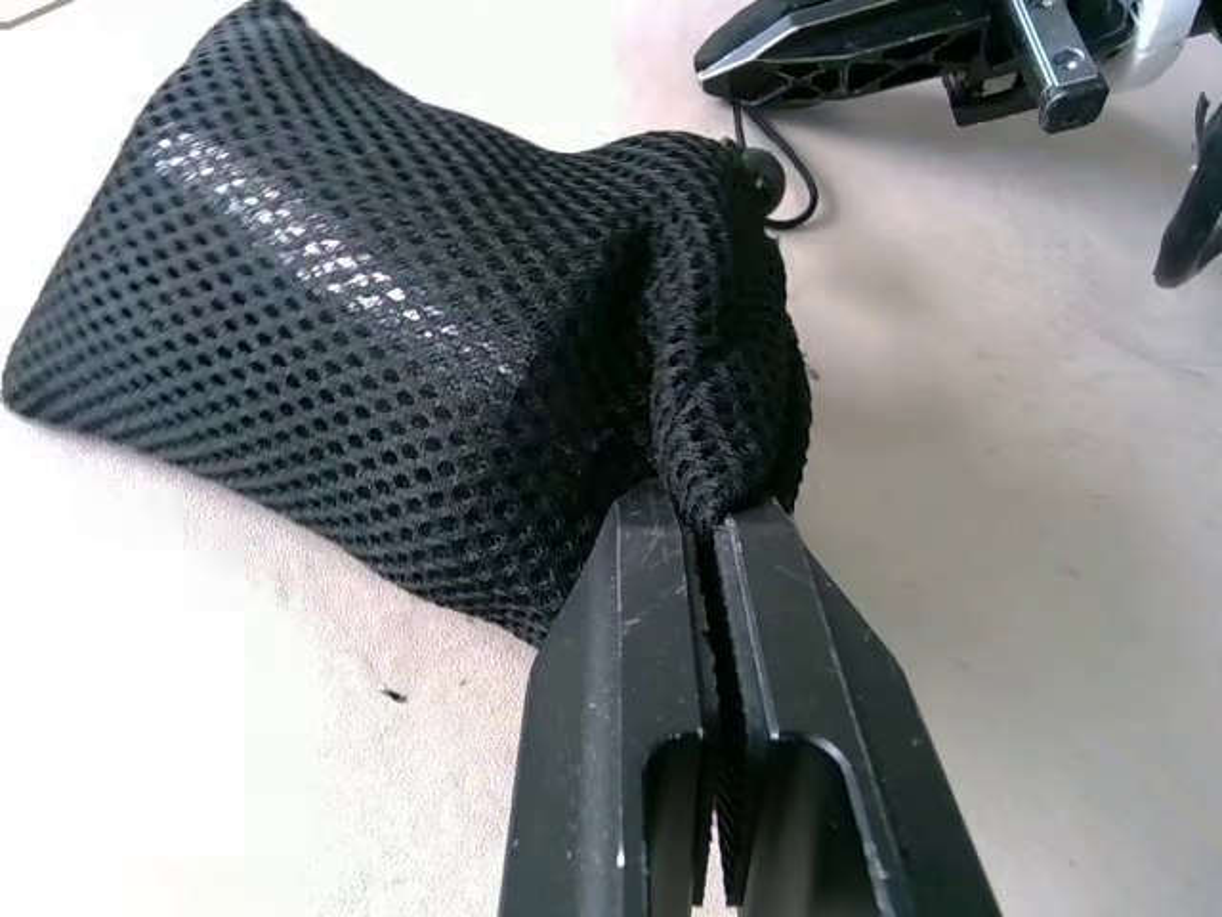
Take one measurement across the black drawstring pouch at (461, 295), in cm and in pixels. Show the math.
Real span ≈ 6.9 cm
Edges: (346, 550), (531, 143)
Span in the image = √((531 − 346)² + (550 − 143)²) = 447 px
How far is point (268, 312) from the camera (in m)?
0.106
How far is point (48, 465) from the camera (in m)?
0.131
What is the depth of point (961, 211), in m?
0.204
